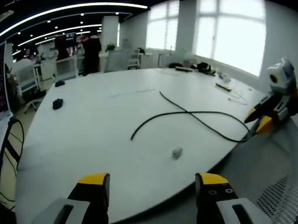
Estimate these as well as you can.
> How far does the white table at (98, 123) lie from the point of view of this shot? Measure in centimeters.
43.7 cm
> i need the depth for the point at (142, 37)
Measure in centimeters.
386.4 cm
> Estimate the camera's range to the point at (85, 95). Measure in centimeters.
65.6 cm
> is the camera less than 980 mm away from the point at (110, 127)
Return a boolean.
true
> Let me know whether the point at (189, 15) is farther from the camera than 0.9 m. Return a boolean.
true
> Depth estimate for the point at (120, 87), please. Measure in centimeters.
77.3 cm
